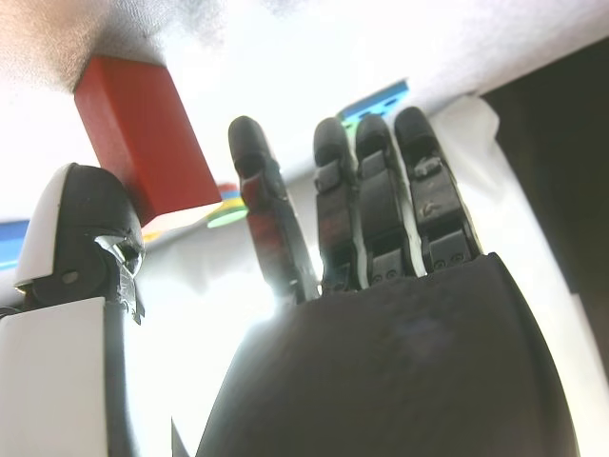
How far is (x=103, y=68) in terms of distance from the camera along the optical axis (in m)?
0.10
